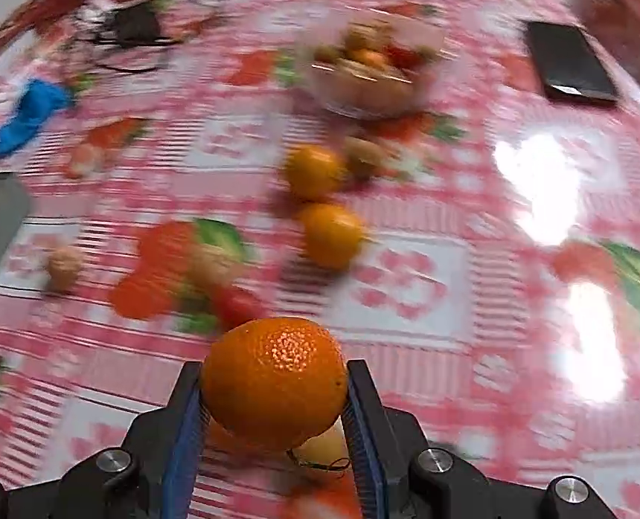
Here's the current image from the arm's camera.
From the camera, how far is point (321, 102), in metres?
0.34 m
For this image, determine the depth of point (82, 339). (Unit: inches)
9 in
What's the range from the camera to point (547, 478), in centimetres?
16 cm
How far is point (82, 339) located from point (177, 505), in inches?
8 in
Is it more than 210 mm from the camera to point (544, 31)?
Yes
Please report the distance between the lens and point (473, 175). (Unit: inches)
11 in
